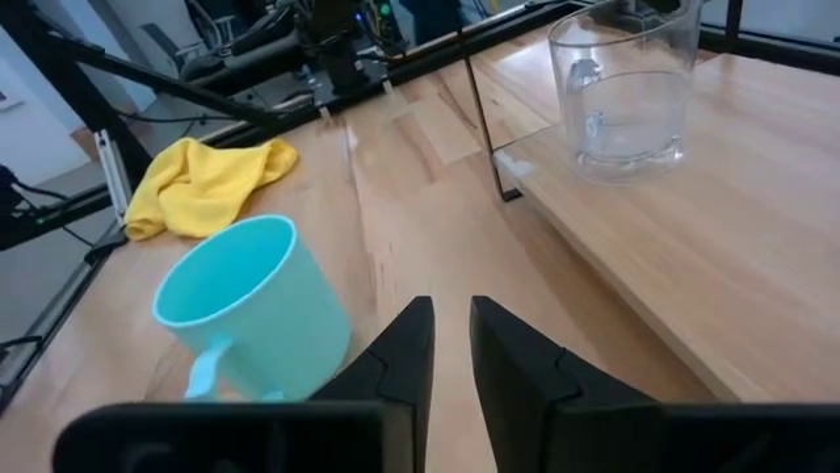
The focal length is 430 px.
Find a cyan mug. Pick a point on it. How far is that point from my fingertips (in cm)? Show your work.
Where the fingertips would meet: at (457, 311), depth ≈ 10.9 cm
Cyan mug: at (246, 304), depth ≈ 20.7 cm
Forward = object depth − fingertip depth = 20.7 − 10.9 = 9.8 cm
Right of the fingertips ≈ -9.4 cm
Down from the fingertips ≈ 1.3 cm
Distance = √(forward² + right² + down²) = √(9.8² + (-9.4)² + 1.3²) = 13.6 cm
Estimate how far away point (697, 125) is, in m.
0.286
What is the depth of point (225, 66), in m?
1.036
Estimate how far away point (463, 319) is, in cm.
27.5
